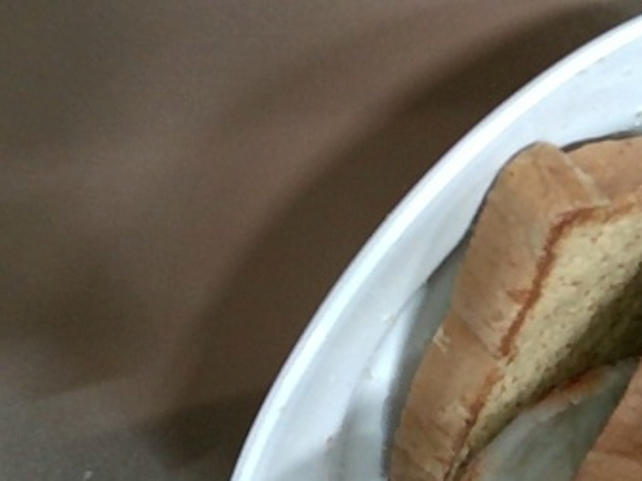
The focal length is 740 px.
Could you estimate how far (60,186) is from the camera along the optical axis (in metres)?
0.119

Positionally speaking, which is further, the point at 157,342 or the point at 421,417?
the point at 421,417

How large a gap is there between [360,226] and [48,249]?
6.0 cm

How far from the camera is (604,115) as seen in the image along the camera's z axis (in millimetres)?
138

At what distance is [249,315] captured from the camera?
0.488ft

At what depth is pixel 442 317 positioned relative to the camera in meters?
0.157

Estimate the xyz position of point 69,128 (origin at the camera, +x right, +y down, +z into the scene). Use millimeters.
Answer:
(-38, -17, 116)

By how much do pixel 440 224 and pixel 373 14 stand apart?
0.040 m

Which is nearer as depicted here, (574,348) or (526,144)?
(526,144)

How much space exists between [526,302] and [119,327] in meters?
0.073

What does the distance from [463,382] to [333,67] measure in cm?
6.7

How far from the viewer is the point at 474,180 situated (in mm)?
123

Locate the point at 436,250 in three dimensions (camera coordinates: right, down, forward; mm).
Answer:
(21, 2, 135)

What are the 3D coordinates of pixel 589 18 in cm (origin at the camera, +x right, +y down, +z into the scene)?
(5.9, -4.9, 15.8)

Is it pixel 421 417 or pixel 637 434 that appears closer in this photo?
pixel 637 434

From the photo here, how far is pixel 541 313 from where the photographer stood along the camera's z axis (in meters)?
0.135

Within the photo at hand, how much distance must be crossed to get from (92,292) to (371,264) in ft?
0.167

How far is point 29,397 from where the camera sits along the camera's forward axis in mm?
133

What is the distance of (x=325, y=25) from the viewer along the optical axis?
5.09 inches

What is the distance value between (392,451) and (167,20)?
0.114 m

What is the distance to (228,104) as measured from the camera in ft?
0.416
